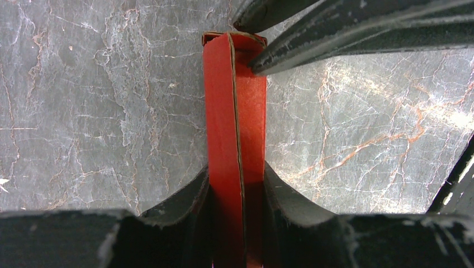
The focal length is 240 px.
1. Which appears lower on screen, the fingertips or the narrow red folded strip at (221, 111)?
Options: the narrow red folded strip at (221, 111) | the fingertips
the fingertips
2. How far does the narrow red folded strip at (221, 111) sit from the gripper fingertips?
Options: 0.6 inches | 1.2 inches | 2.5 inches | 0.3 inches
2.5 inches
